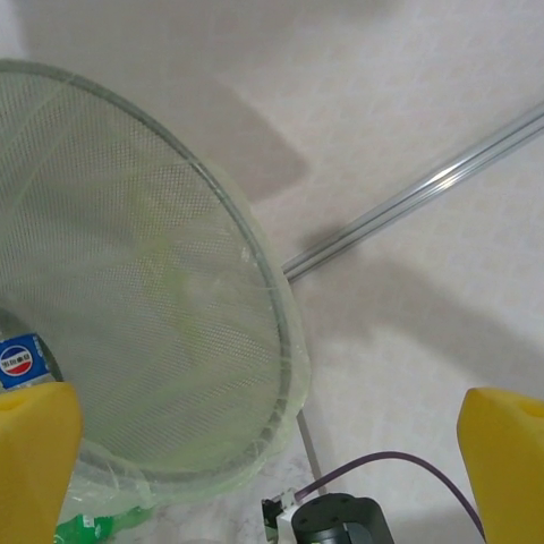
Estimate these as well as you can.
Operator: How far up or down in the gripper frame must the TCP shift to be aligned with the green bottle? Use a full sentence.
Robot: According to the wrist camera, the green bottle sits relative to the claw's center line at 0.309 m down.
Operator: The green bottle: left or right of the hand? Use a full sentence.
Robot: To grasp the green bottle, the jaws have to slide left.
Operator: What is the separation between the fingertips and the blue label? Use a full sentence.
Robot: The Euclidean distance from the gripper fingertips to the blue label is 0.369 m.
